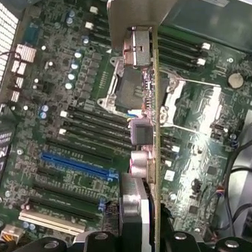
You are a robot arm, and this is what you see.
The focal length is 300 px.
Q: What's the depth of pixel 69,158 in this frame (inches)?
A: 15.1 inches
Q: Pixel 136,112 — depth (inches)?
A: 15.1 inches
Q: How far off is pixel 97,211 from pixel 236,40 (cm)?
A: 27.8 centimeters
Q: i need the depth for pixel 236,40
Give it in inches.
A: 14.0 inches
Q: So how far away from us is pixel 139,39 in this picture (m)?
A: 0.123 meters
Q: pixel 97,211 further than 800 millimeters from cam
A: nope
